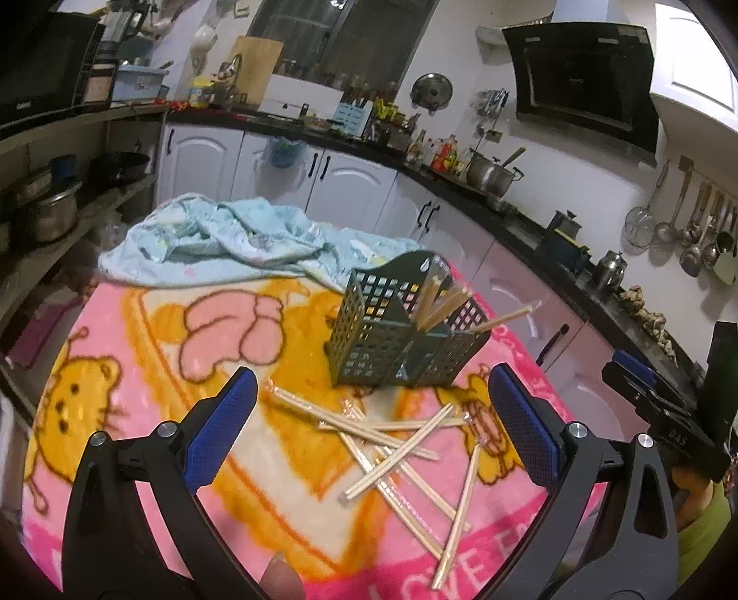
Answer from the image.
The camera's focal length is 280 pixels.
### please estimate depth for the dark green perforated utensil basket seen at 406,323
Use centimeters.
Approx. 30.6 centimetres

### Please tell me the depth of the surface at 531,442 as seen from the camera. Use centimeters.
Approx. 7.3 centimetres

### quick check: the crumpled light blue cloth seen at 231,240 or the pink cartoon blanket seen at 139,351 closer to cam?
The pink cartoon blanket

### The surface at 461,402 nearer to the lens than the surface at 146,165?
Yep

